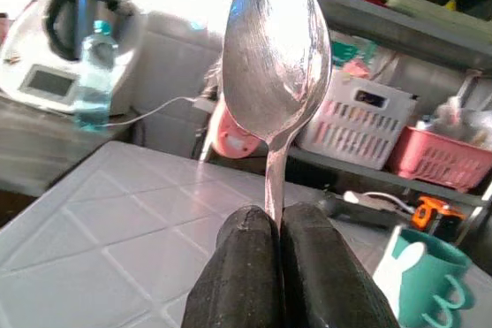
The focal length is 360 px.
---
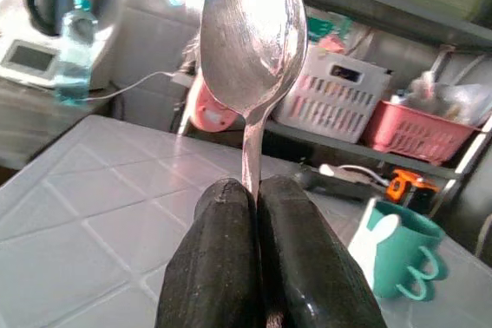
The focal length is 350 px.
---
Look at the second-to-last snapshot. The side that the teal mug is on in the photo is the right.
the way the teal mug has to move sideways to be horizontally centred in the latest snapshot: left.
